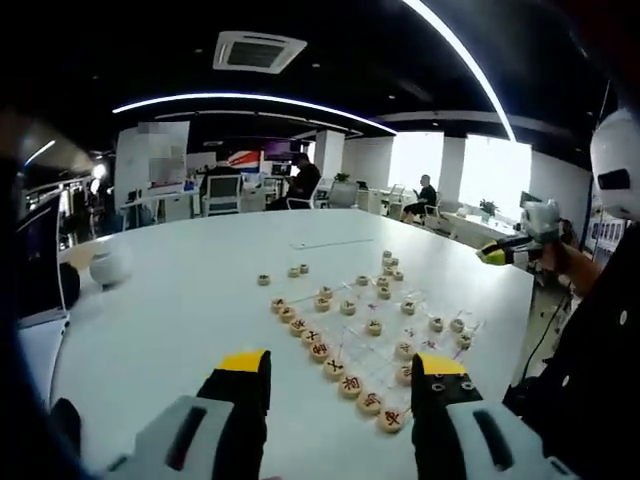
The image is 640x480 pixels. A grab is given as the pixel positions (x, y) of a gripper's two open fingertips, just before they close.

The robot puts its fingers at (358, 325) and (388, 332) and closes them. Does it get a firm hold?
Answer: Yes

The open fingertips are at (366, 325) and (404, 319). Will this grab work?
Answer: No

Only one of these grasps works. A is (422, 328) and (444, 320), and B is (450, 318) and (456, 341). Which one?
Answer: A

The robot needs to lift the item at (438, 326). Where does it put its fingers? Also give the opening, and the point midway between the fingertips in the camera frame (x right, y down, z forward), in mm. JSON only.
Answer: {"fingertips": [[423, 321], [448, 331]], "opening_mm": 48, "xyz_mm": [165, 111, 307]}

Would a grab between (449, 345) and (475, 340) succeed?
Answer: Yes

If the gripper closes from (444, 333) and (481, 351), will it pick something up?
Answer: Yes

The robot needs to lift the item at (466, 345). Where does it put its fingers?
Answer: [[450, 340], [473, 341]]

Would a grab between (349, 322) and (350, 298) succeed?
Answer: Yes

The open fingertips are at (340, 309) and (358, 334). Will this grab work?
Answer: No

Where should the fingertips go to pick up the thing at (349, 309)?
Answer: [[334, 307], [361, 311]]

